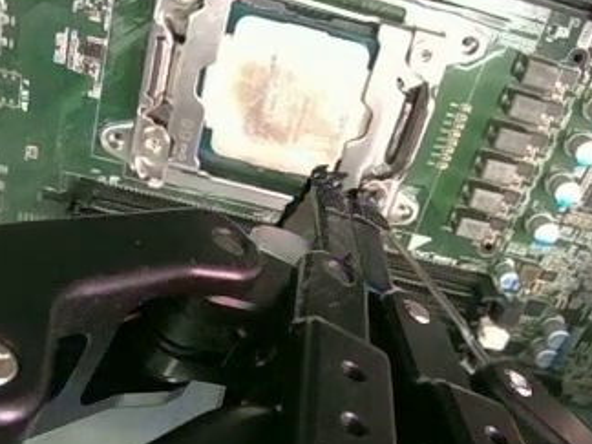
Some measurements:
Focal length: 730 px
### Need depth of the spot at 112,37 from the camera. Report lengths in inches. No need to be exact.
8 in

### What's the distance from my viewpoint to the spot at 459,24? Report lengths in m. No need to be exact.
0.21 m

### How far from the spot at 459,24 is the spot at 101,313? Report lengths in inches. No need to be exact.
6 in

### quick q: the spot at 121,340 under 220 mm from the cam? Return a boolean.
true

